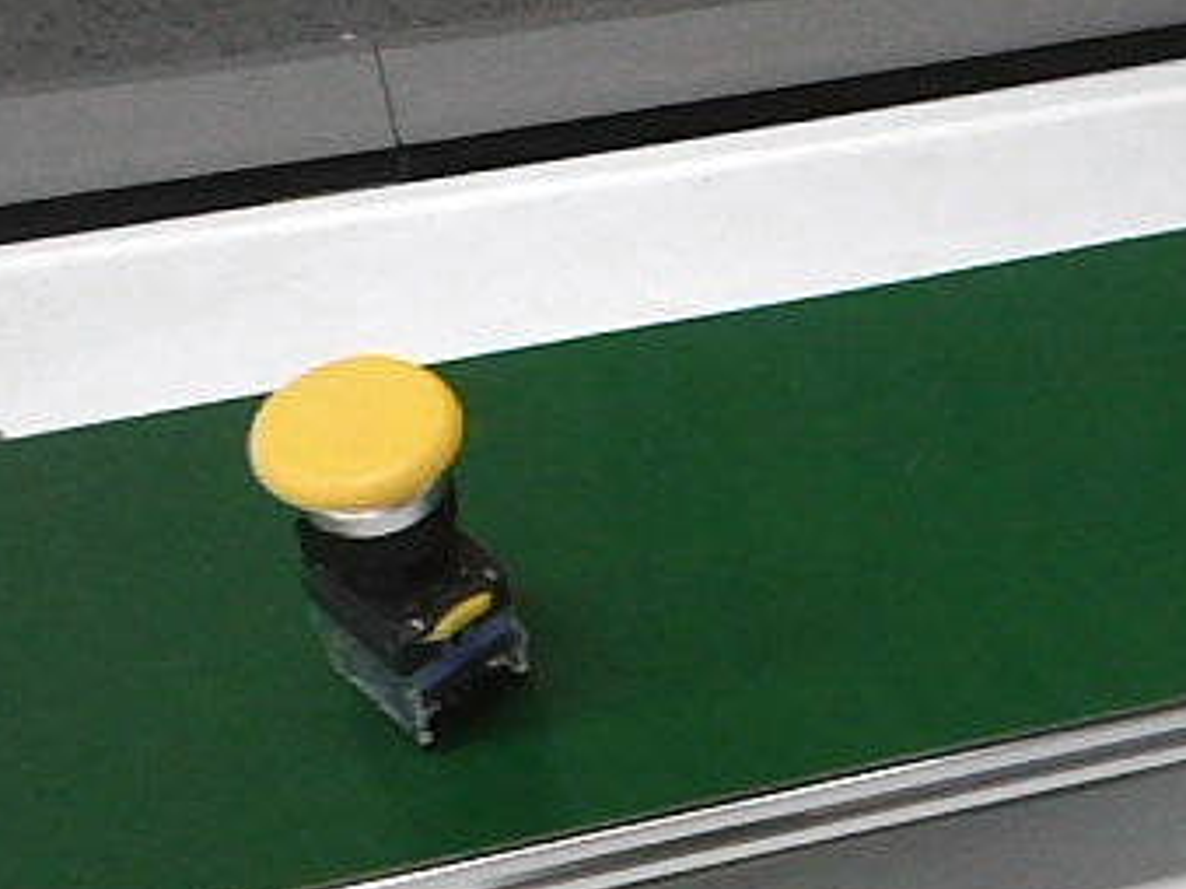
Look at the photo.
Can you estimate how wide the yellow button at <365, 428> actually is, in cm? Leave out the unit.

3.8

